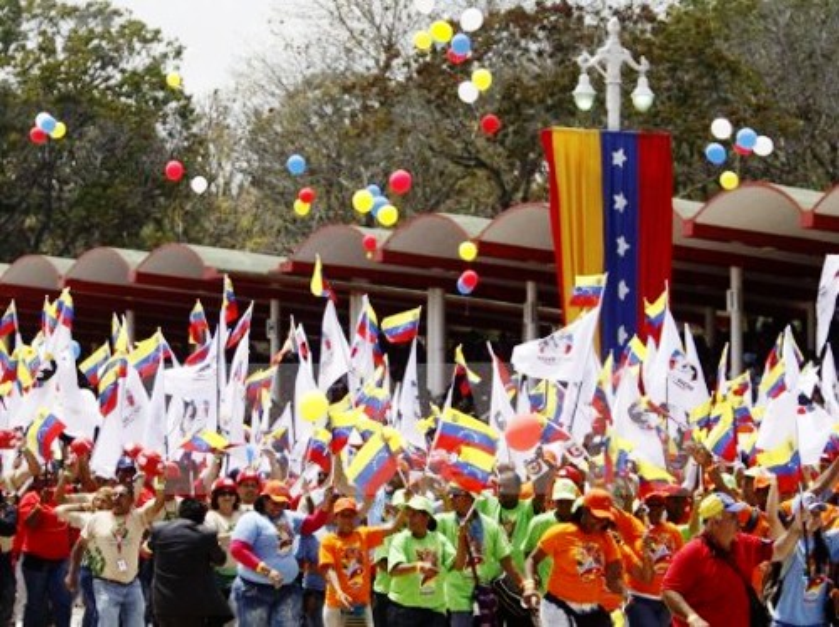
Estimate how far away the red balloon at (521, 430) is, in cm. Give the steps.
Edge pixels: (504, 432), (543, 432)
Actual size ≈ 27.0 cm
Size in pixels = 543 - 504 = 39 px
Focal length ≈ 2640 px
Depth = focal length · actual size / size in pixels = 2640 · 27.0 / 39 = 1827.7 cm
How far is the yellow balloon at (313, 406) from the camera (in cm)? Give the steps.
Edge pixels: (313, 389), (313, 423)
Actual size ≈ 24.3 cm
Size in pixels = 423 - 389 = 34 px
Depth = focal length · actual size / size in pixels = 2640 · 24.3 / 34 = 1886.8 cm
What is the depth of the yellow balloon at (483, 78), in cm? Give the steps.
Edge pixels: (481, 67), (481, 91)
Actual size ≈ 30.2 cm
Size in pixels = 91 - 67 = 24 px
Depth = focal length · actual size / size in pixels = 2640 · 30.2 / 24 = 3322.0 cm
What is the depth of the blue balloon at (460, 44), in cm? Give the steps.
Edge pixels: (460, 32), (460, 56)
Actual size ≈ 29.2 cm
Size in pixels = 56 - 32 = 24 px
Depth = focal length · actual size / size in pixels = 2640 · 29.2 / 24 = 3212.0 cm
